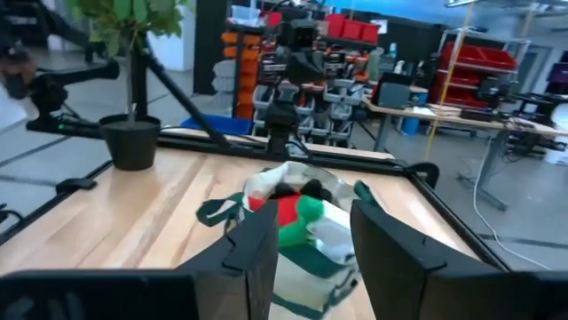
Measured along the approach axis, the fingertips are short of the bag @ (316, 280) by 10 cm.
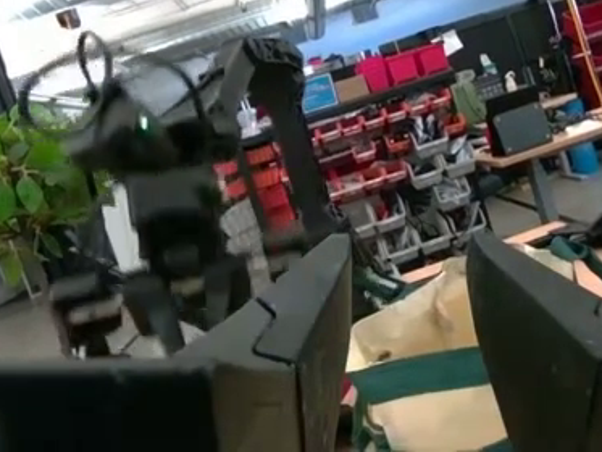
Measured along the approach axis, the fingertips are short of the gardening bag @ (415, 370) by 13 cm.
